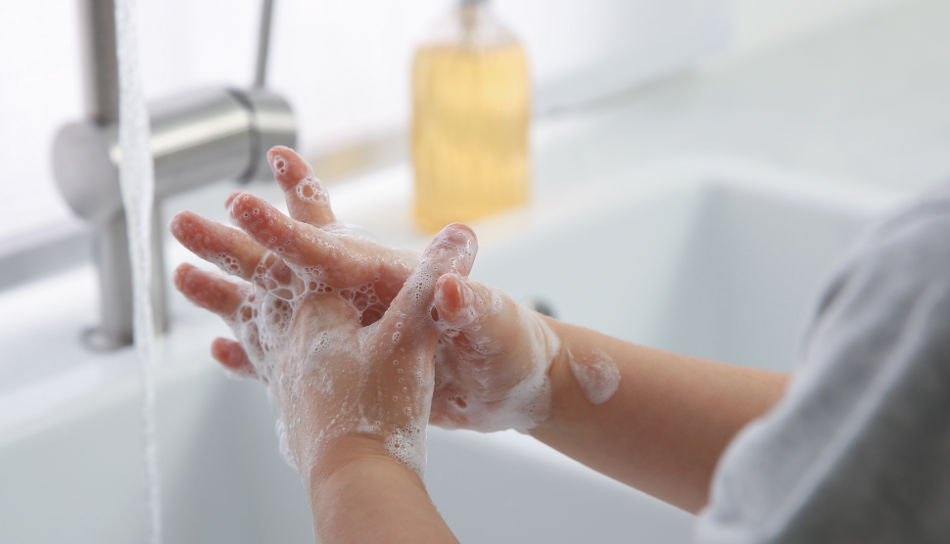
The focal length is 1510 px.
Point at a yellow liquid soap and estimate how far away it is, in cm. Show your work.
Pixel: (469, 131)
Edges: (461, 221), (477, 47)
Apparent size = √((477 - 461)² + (221 - 47)²) = 175 px
True size ≈ 10.5 cm
Distance = focal length × true size / apparent size = 1510 × 10.5 / 175 = 90.6 cm
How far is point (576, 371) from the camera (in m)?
0.619
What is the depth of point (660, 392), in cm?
62.7
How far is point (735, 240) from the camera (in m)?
0.979
